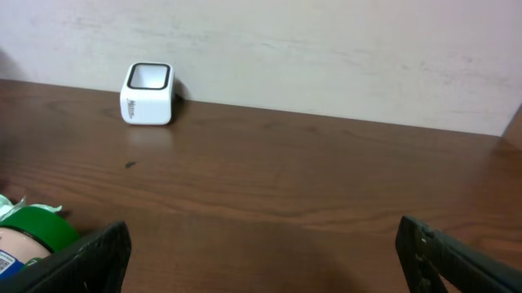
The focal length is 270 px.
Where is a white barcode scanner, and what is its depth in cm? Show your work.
Location: (145, 94)
Opposite edges: (121, 92), (172, 94)
Apparent span = √((172 - 121)² + (94 - 92)²) = 51 px
Actual span ≈ 8.8 cm
Depth = focal length × actual span / apparent span = 270 × 8.8 / 51 = 46.6 cm
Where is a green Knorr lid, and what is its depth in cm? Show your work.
Location: (33, 220)
Opposite edges: (36, 237), (48, 212)
Apparent span = √((48 - 36)² + (237 - 212)²) = 28 px
Actual span ≈ 2.3 cm
Depth = focal length × actual span / apparent span = 270 × 2.3 / 28 = 22.2 cm
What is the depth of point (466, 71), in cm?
54.3
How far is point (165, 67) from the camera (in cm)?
52.0
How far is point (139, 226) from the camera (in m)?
0.295
